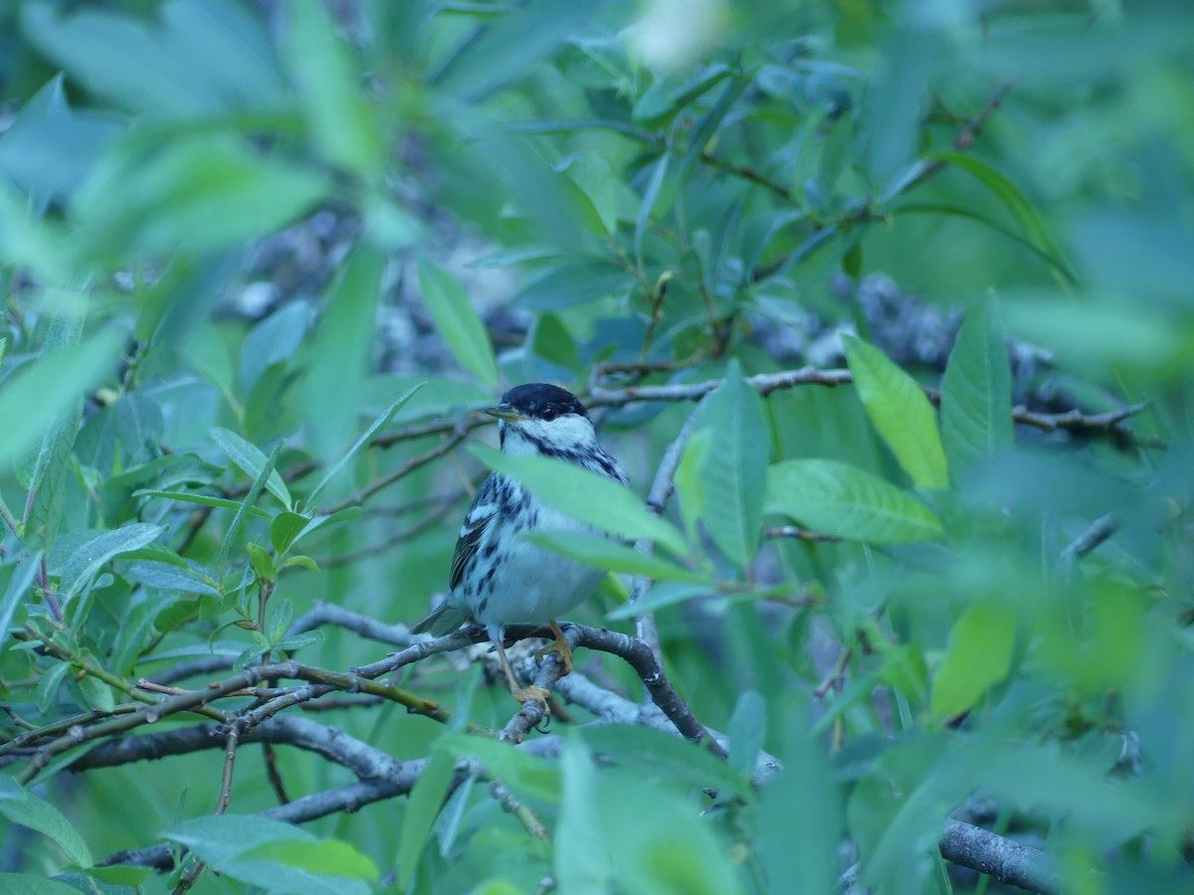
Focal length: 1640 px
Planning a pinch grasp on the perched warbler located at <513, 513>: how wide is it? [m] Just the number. 0.046
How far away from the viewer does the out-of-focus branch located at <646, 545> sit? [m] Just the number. 0.442
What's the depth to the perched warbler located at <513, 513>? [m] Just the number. 0.500
